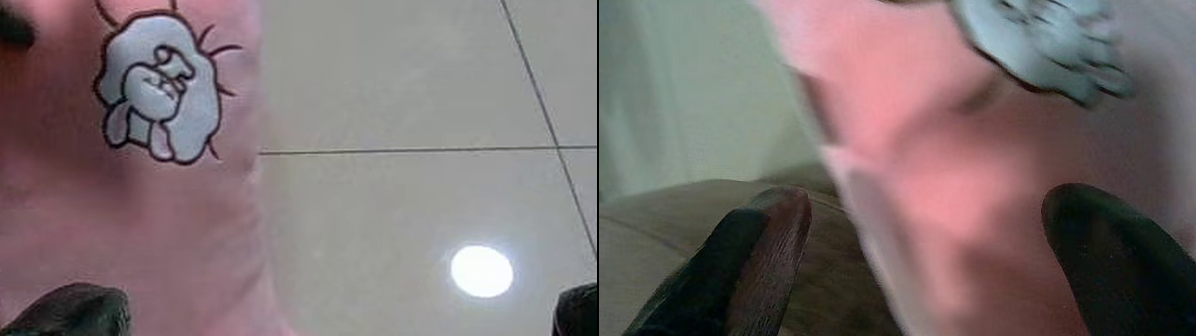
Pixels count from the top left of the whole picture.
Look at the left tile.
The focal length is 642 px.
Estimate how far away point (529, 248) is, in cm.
64.0
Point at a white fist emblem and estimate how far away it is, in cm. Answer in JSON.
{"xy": [158, 86], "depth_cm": 34.3}
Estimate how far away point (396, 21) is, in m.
0.858
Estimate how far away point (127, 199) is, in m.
0.359
